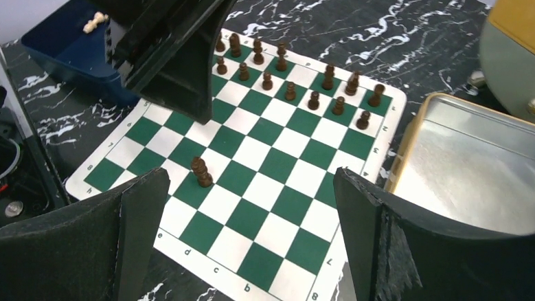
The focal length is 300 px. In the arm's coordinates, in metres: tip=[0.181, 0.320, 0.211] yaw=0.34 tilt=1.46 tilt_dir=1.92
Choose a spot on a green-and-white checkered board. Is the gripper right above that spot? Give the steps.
Green-and-white checkered board: at (248, 232)
Spot straight below the gripper: (269, 258)
Error right in the image ≈ -0.022 m
Error up in the image ≈ 0.027 m
Image right, in the arm's axes = (cos(yaw), sin(yaw)) = (cos(0.34), sin(0.34)) = (0.943, 0.333)
Image up, in the arm's axes = (-sin(yaw), cos(yaw)) = (-0.333, 0.943)
Move = error right × image right + error up × image up = -0.022 × (0.943, 0.333) + 0.027 × (-0.333, 0.943) = (-0.030, 0.018) m
New position = tip + move = (0.181, 0.320) + (-0.030, 0.018) = (0.151, 0.338) m
Distance to move = √((-0.030)² + 0.018²) = 0.035 m
Lined up (within 0.02 m)? 0.035 ≥ 0.02, so no
